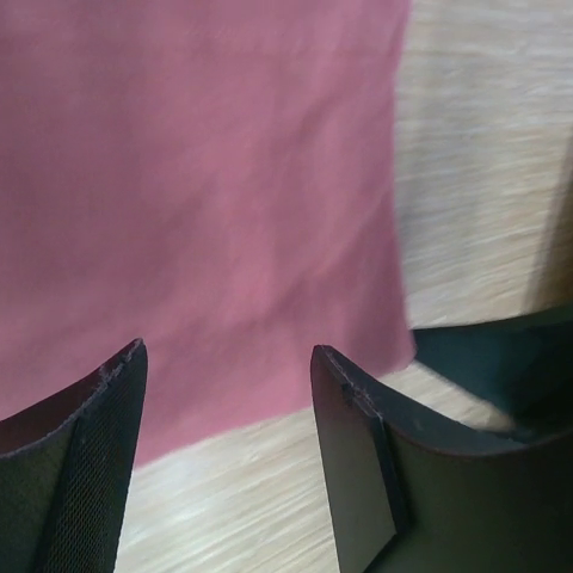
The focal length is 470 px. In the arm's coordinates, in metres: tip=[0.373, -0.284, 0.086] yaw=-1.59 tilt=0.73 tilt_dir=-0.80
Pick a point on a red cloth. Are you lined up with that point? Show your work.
Red cloth: pixel (162, 172)
Spot straight below the gripper: (149, 281)
Offset right in the picture ≈ 0.009 m
Offset up in the picture ≈ 0.045 m
Picture right, in the arm's axes = (cos(yaw), sin(yaw)) = (cos(-1.59), sin(-1.59)) = (-0.019, -1.000)
Picture up, in the arm's axes = (-sin(yaw), cos(yaw)) = (1.000, -0.019)
Move = offset right × picture right + offset up × picture up = 0.009 × (-0.019, -1.000) + 0.045 × (1.000, -0.019) = (0.045, -0.010) m
New position = tip + move = (0.373, -0.284) + (0.045, -0.010) = (0.418, -0.294) m
Distance to move = √(0.045² + (-0.010)²) = 0.046 m
Lined up (within 0.02 m)? 0.046 ≥ 0.02, so no
